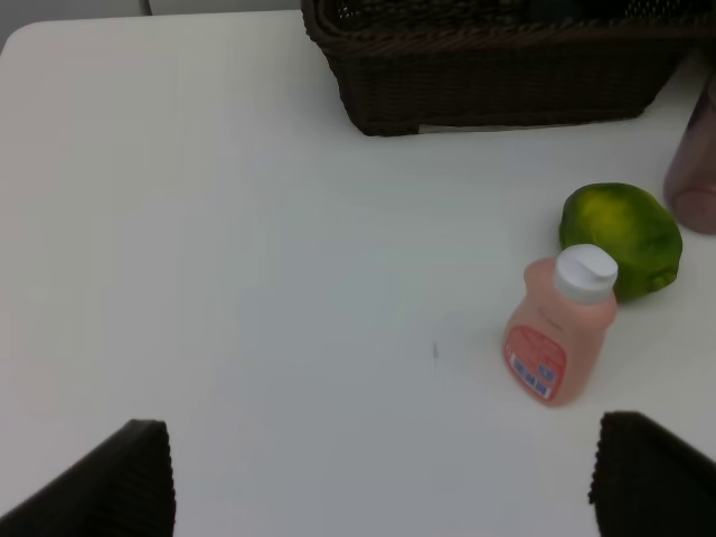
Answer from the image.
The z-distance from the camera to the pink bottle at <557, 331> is 34.3cm.
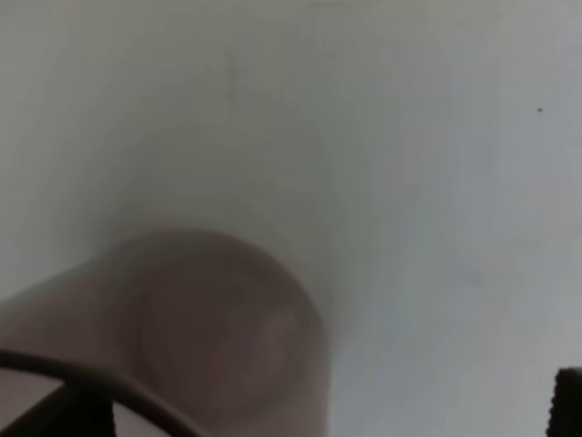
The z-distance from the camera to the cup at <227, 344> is 16.5cm.
